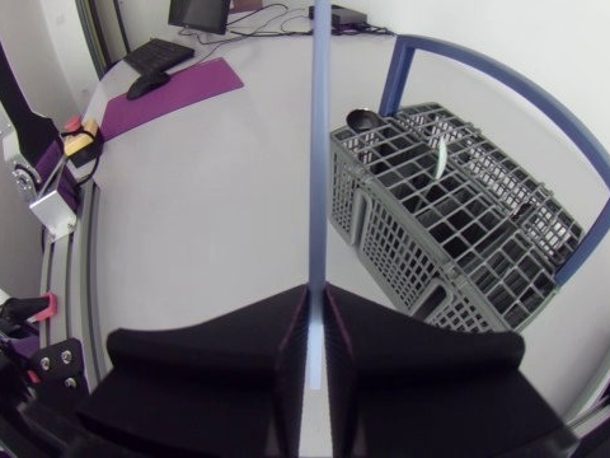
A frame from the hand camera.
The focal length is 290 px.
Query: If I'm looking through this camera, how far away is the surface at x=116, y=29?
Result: approx. 108.3in
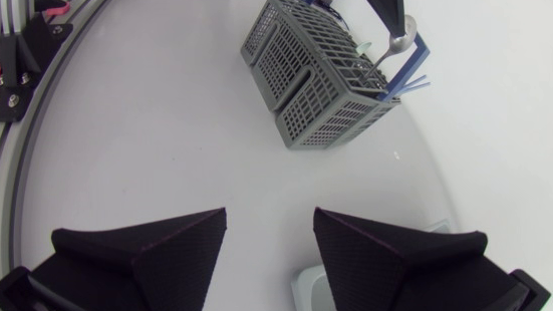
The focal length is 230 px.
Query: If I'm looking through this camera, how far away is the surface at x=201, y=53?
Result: approx. 12.4in
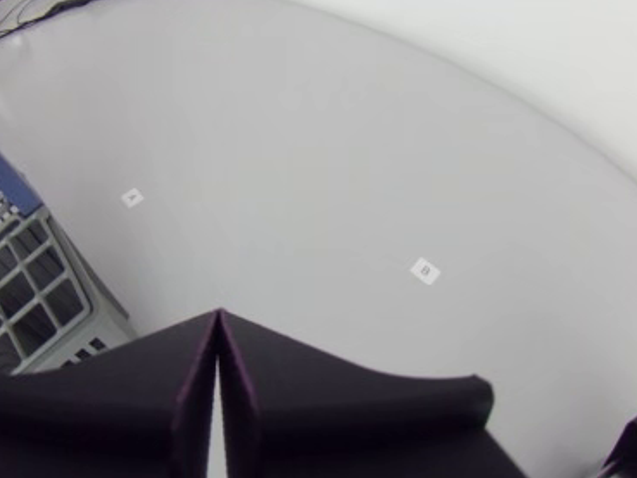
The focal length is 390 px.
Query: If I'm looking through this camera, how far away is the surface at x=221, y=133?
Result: approx. 13.5in
